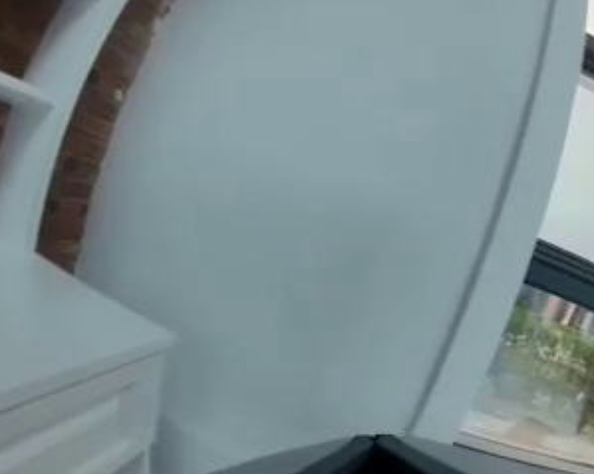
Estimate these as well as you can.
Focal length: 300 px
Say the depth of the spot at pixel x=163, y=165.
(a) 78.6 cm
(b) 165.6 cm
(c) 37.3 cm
(a)
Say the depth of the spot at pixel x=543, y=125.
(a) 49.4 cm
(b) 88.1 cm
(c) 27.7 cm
(a)
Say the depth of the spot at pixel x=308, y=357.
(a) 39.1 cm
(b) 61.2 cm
(b)
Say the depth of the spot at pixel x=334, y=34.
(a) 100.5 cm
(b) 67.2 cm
(b)
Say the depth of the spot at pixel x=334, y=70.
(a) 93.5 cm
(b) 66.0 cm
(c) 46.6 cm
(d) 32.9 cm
(b)
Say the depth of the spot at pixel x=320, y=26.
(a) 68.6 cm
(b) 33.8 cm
(a)
